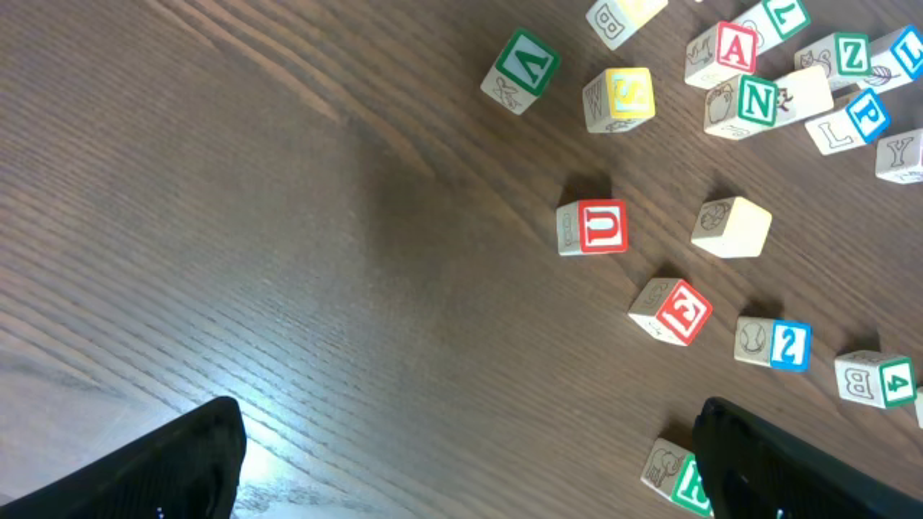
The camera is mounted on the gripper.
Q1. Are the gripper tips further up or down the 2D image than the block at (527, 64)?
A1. In the 2D image, the gripper tips appear further down.

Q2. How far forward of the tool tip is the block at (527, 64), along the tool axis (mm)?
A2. 213 mm.

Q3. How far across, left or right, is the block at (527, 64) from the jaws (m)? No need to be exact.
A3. Approximately 0.04 m to the right.

